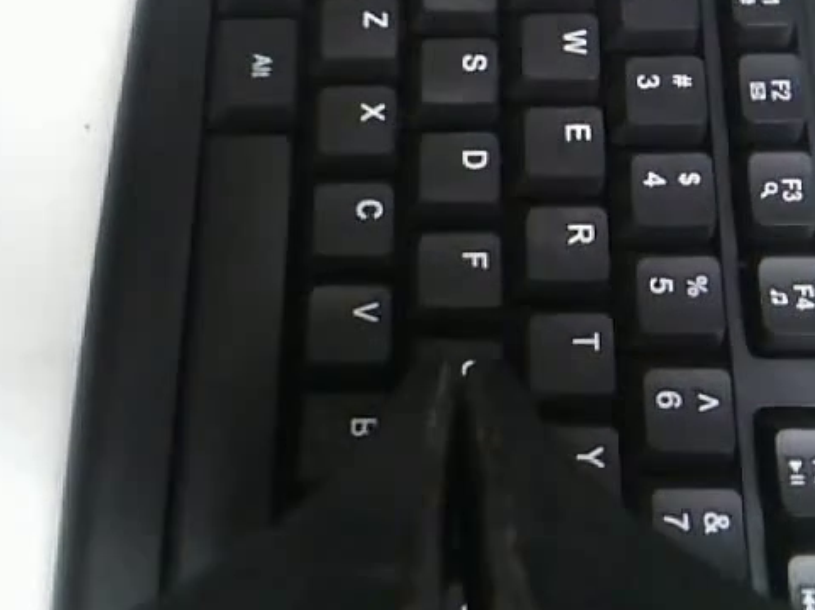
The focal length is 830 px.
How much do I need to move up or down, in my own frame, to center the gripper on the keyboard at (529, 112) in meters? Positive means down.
-0.040
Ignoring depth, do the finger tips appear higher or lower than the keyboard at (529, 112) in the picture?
Lower.
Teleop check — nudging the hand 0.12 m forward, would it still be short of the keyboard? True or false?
False.
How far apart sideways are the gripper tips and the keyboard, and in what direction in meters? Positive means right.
+0.014
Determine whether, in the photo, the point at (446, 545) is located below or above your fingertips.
Below.
